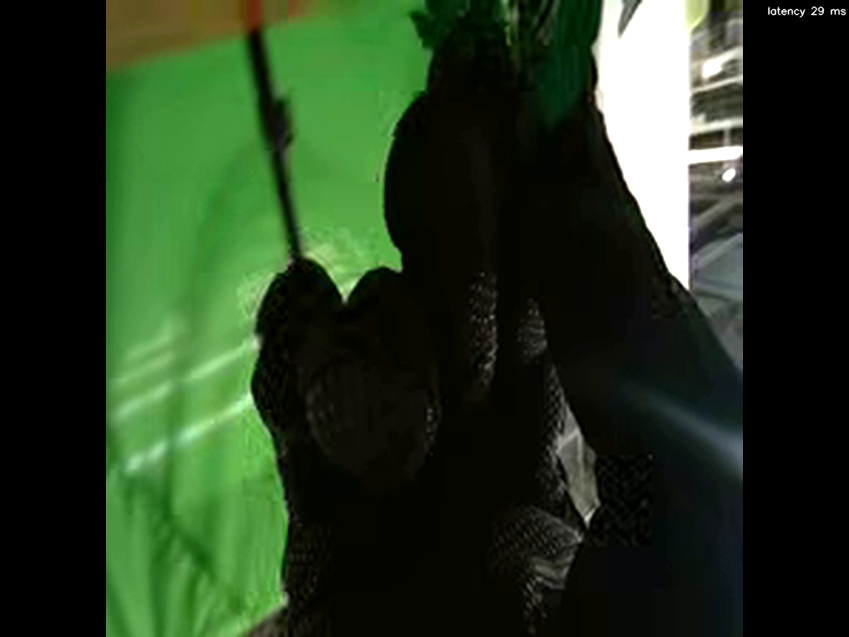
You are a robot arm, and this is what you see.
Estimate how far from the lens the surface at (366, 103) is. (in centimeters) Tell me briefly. About 120.8 centimetres.
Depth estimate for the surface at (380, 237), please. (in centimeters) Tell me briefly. 128.4 centimetres or so.
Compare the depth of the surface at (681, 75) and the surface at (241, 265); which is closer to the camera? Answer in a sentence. I'd say the surface at (241, 265).
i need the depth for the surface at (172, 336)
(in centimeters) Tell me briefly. Around 110.3 centimetres.
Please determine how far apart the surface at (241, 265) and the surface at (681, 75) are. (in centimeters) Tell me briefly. Around 261.0 centimetres, point to point.
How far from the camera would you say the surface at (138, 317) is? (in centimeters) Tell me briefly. Somewhere near 105.8 centimetres.
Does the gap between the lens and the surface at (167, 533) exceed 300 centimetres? No
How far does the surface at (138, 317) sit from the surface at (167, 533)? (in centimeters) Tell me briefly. Roughly 46.0 centimetres.
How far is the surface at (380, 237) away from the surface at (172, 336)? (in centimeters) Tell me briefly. Somewhere around 75.0 centimetres.
